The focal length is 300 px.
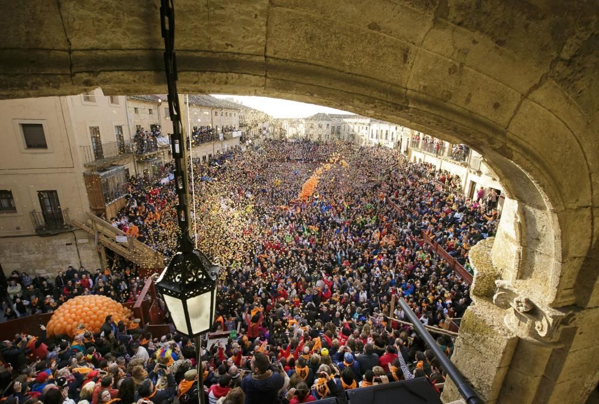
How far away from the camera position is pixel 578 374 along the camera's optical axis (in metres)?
2.69

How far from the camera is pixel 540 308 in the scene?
2.35 m

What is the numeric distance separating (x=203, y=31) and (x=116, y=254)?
1382 centimetres

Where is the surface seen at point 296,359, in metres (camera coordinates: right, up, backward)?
(-0.05, -2.76, -5.17)

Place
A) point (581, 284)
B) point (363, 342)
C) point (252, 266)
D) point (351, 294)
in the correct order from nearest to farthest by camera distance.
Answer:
point (581, 284) → point (363, 342) → point (351, 294) → point (252, 266)

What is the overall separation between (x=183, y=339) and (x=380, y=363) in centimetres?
393

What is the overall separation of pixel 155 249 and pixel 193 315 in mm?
11454

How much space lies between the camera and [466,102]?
5.99ft

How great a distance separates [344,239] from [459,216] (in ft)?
17.9

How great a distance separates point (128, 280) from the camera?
35.2 ft

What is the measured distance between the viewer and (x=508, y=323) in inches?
103

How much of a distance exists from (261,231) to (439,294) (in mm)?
7887

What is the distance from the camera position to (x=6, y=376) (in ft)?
15.8

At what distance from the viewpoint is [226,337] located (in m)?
7.23

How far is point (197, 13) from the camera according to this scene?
5.08 feet

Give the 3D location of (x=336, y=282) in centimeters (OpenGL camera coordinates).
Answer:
(117, -257, -939)

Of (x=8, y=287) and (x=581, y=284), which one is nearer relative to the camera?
(x=581, y=284)

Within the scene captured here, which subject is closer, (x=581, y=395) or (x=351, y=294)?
(x=581, y=395)

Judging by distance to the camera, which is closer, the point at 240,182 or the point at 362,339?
the point at 362,339

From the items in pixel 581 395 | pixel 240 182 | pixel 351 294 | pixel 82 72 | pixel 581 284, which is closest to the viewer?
pixel 82 72

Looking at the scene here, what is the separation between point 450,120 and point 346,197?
1759 cm

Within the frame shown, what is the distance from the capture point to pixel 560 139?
201 centimetres

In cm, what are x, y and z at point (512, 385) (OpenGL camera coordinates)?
(200, -172, -278)
